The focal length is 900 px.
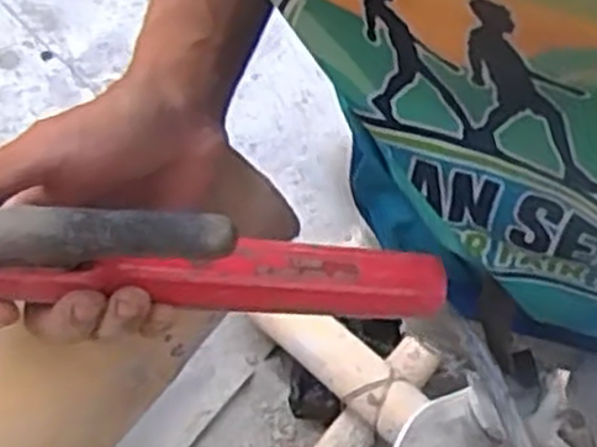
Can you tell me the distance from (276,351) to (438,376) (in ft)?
0.955

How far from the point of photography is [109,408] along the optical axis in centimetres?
44.3

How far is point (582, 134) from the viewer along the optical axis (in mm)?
275

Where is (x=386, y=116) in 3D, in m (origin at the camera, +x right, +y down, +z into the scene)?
(0.033, -0.040, 0.335)

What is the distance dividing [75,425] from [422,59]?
0.255 metres

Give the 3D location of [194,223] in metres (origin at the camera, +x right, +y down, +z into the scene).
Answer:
(-0.041, 0.000, 0.361)

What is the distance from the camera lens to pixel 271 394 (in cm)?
152.3

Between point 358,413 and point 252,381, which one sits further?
point 252,381

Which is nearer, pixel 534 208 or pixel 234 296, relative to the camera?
pixel 534 208

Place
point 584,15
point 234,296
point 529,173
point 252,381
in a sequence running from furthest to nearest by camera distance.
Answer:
point 252,381, point 234,296, point 529,173, point 584,15

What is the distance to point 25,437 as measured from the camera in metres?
0.430

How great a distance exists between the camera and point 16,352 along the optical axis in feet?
1.430

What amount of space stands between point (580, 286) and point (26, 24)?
3.498 feet

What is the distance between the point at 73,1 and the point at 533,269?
1.059 meters

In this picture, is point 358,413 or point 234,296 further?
point 358,413

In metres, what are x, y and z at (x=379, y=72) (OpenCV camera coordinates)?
(0.029, -0.054, 0.316)

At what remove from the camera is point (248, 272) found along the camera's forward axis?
0.410 m

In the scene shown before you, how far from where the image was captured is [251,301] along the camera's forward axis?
412mm

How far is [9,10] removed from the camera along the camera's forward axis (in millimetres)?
1242

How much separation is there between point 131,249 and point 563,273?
0.170 m

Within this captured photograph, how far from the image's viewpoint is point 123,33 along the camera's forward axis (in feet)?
4.237

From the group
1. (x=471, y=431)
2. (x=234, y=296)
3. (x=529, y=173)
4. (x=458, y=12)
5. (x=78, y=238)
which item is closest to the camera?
(x=458, y=12)
